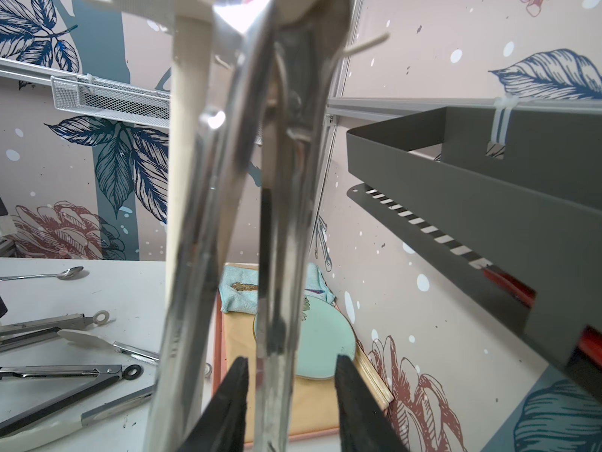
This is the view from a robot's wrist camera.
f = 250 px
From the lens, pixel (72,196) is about 58.2 centimeters away.
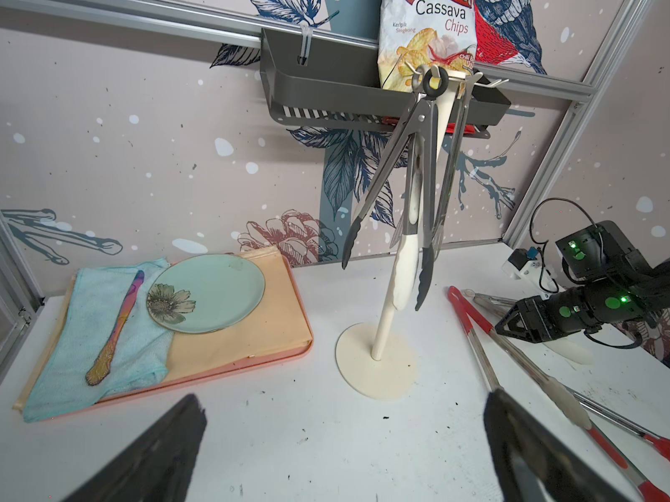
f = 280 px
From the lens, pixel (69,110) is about 41.1 centimeters away.
